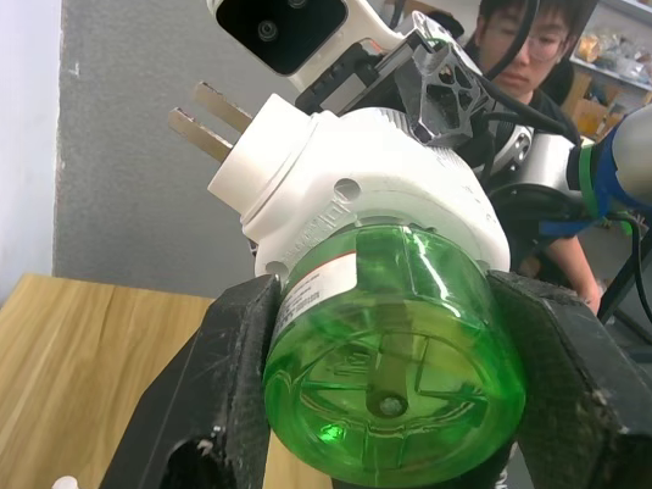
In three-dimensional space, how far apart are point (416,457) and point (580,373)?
3.6 centimeters.
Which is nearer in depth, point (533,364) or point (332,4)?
Point (533,364).
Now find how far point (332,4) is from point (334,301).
13.4 centimeters.
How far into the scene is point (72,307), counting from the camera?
45.5 centimeters.
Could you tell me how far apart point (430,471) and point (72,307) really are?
45.0 centimeters.
